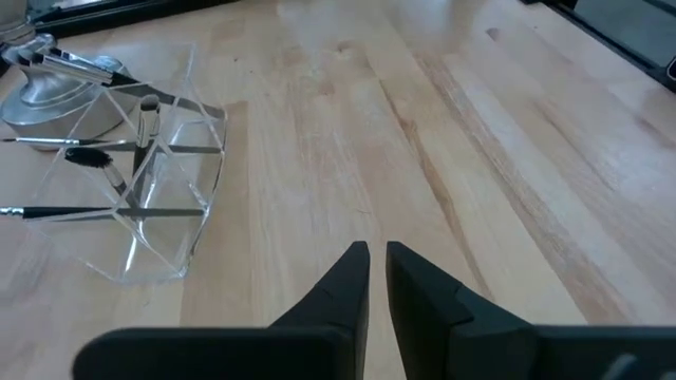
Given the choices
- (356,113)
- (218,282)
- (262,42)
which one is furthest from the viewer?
(262,42)

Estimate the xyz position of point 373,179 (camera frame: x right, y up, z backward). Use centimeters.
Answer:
(2.6, 1.1, -27.3)

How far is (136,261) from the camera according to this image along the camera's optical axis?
251mm

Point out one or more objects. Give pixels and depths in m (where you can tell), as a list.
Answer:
- brushes [96,158]: 0.143 m
- clear acrylic holder [160,215]

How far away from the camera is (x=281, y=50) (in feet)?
1.412

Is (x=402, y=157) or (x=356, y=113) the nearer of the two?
(x=402, y=157)

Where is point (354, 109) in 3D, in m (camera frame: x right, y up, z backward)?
(0.013, 0.082, -0.334)

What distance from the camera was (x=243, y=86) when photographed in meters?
0.386

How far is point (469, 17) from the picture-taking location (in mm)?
424

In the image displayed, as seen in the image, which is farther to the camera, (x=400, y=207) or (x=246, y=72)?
(x=246, y=72)

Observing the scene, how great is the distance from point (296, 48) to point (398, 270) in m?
0.403

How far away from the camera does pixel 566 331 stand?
3.5cm

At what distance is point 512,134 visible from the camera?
28.6 cm

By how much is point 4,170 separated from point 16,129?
0.142ft

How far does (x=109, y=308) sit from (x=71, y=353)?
0.031m

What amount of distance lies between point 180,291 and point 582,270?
258mm

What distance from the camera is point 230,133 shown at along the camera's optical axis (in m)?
0.334

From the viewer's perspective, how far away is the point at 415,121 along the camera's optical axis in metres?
0.311
